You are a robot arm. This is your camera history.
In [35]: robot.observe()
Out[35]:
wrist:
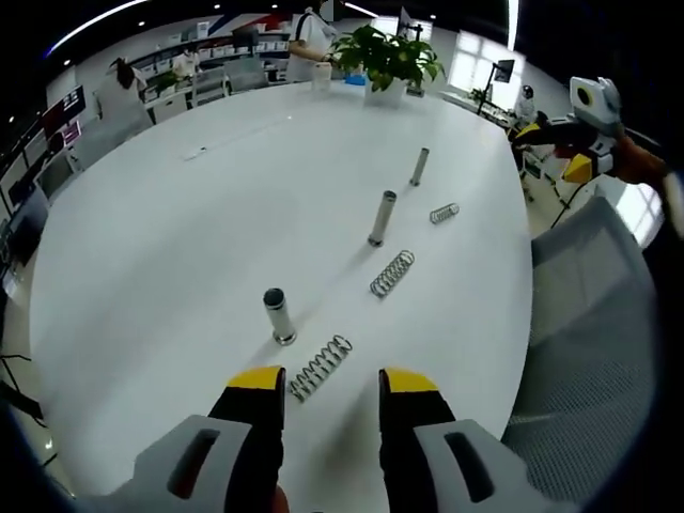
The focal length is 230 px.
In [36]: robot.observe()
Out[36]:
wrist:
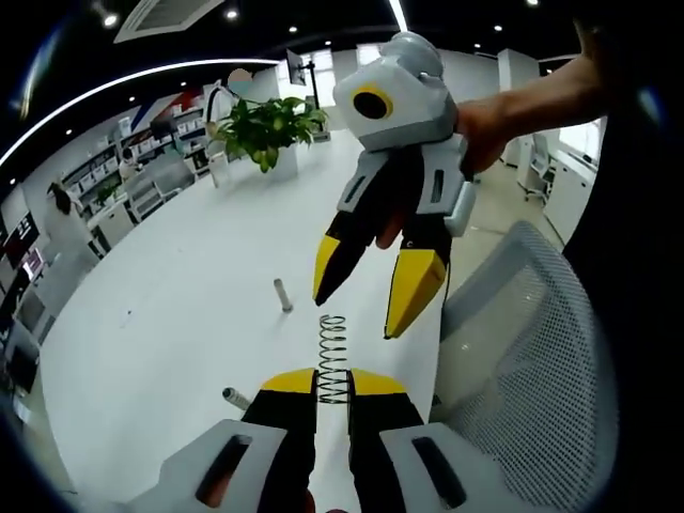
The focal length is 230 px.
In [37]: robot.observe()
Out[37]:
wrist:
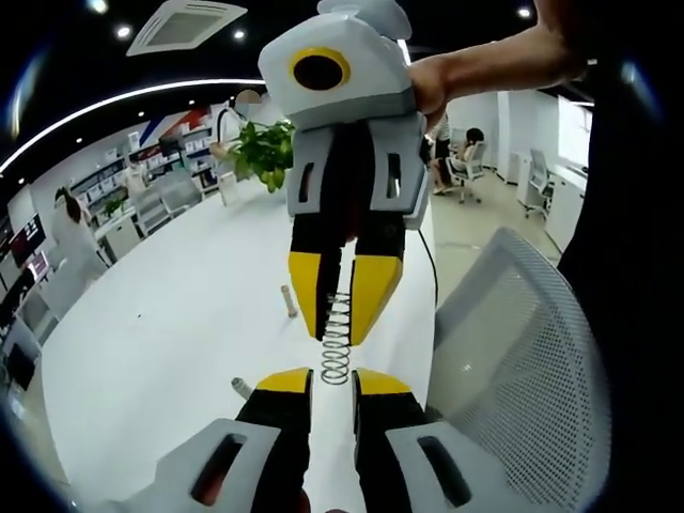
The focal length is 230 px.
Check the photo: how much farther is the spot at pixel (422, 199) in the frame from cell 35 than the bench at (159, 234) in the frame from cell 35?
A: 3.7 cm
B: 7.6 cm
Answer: B
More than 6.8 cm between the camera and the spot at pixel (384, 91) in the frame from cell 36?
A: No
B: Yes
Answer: B
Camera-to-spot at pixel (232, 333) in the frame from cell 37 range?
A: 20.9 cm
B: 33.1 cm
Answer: B
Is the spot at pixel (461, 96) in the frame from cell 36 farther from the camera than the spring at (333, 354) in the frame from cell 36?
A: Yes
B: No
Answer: A
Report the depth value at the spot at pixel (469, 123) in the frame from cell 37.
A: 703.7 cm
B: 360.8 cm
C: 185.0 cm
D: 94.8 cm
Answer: B
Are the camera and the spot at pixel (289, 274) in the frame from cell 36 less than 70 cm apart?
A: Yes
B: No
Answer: A
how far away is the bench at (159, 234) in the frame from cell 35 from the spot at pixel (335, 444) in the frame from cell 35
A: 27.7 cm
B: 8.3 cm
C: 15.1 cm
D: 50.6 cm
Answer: A
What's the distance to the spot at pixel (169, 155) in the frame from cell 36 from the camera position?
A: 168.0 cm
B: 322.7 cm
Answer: A
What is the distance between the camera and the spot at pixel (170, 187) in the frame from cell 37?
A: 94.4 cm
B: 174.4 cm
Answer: B
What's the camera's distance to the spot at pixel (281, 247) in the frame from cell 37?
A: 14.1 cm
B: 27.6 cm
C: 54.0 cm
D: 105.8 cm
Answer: C
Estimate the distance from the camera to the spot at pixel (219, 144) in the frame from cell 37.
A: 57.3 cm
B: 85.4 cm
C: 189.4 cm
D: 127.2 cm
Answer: D
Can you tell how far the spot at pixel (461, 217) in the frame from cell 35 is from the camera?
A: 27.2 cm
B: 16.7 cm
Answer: A
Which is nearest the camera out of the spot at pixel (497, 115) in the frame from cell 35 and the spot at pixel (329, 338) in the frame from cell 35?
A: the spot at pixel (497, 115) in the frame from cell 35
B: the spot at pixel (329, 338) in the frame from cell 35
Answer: B
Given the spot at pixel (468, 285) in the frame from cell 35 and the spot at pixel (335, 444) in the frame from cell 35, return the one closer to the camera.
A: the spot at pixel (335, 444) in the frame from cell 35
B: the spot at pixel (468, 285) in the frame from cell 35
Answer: A
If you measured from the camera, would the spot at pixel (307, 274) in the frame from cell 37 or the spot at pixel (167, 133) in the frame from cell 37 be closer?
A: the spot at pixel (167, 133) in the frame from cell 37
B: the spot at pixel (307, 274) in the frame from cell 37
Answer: B
